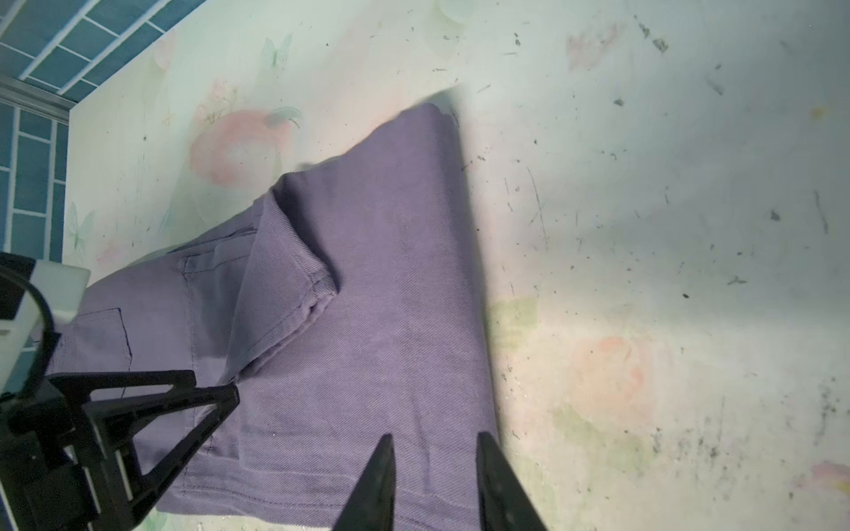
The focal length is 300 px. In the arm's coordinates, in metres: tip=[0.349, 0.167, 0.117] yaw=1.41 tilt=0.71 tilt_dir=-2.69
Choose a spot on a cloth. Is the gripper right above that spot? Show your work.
Cloth: pixel (361, 363)
Going straight down, the gripper lands at: (503, 376)
Error right in the picture ≈ -0.096 m
Error up in the picture ≈ 0.003 m
Picture right, in the arm's axes = (cos(yaw), sin(yaw)) = (cos(1.41), sin(1.41)) = (0.160, 0.987)
Picture up, in the arm's axes = (-sin(yaw), cos(yaw)) = (-0.987, 0.160)
Move = error right × picture right + error up × picture up = -0.096 × (0.160, 0.987) + 0.003 × (-0.987, 0.160) = (-0.018, -0.094) m
Target = tip + move = (0.349, 0.167) + (-0.018, -0.094) = (0.331, 0.073) m
Distance to move = √((-0.018)² + (-0.094)²) = 0.096 m
Lined up (within 0.02 m)? 0.096 ≥ 0.02, so no
